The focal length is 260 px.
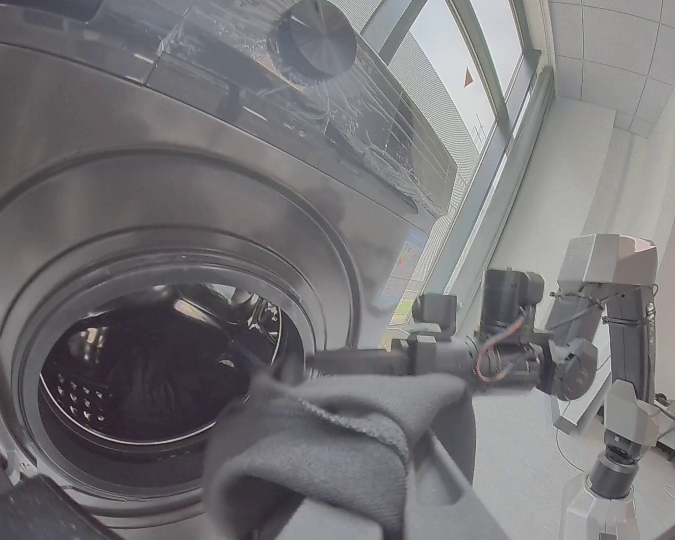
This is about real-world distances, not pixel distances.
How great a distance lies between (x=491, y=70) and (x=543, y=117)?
3.699ft

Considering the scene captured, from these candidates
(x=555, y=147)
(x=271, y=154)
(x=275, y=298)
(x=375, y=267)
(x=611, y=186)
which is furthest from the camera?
(x=555, y=147)

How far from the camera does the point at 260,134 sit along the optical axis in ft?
0.51

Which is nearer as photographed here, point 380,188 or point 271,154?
point 271,154

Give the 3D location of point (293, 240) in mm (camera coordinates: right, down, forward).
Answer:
(-38, -25, 221)

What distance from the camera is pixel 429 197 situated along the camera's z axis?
1.003 feet

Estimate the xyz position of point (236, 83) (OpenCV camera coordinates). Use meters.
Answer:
(-0.064, -0.109, 0.129)

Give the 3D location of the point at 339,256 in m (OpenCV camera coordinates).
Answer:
(0.002, -0.014, 0.263)

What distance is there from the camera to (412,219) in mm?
312

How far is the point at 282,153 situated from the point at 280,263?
9.4 centimetres

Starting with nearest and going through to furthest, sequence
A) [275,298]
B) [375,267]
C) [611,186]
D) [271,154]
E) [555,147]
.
[271,154]
[275,298]
[375,267]
[611,186]
[555,147]

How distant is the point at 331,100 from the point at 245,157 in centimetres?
7.5

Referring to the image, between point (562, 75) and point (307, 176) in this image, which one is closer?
point (307, 176)

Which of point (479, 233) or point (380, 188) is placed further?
point (479, 233)

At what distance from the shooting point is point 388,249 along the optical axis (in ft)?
1.02

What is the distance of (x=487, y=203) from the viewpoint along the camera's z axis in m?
1.89

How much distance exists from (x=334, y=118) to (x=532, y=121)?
2584mm

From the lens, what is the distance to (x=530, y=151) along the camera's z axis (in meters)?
1.78

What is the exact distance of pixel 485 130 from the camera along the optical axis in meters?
1.65

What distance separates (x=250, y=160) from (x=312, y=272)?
0.12 meters

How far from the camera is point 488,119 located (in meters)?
1.61

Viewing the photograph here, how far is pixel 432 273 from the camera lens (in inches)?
79.30

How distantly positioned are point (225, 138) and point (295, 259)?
11.9cm
